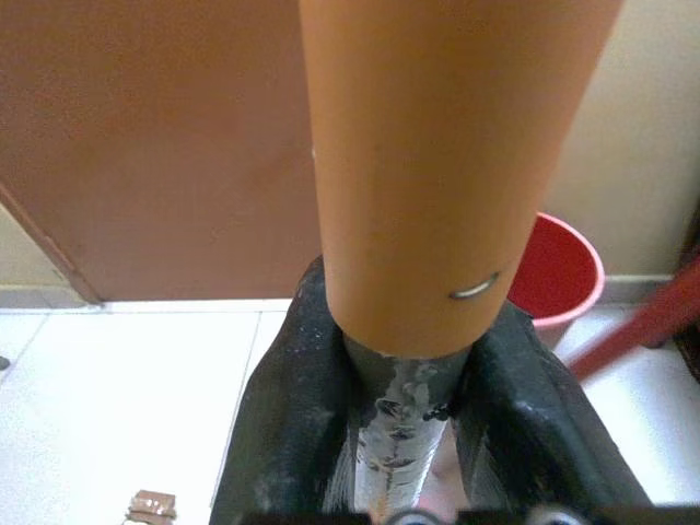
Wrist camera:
How far apart, point to point, are the broom handle @ 438,164 and pixel 291,313, in cm? Tell me briefly.
=> Just about 3.7 centimetres.
Say whether the broom handle @ 438,164 is located less than 10 centimetres from the camera that shot this.
=> Yes.
what depth is pixel 291,313 at
Report lengths in cm. Tell me briefly.
=> Roughly 7.5 centimetres.
